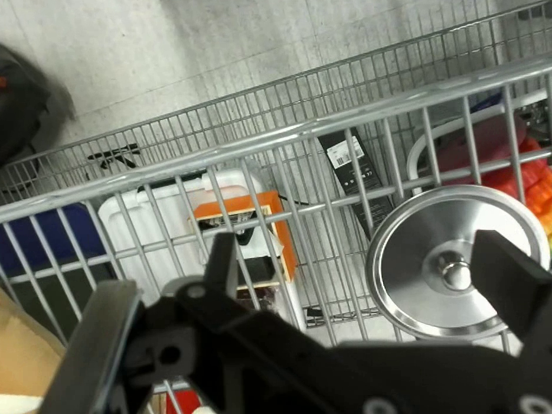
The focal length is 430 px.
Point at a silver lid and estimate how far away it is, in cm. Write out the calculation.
Location: (426, 296)
Edges: (404, 330), (502, 192)
Size in pixels = sqrt((502 - 404)^2 + (330 - 192)^2) = 169 px
Physical size: about 9.6 cm
Depth = focal length * physical size / size in pixels = 430 * 9.6 / 169 = 24.4 cm
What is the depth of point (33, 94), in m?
0.867
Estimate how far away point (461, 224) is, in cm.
23.5
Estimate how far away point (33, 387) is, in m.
0.257
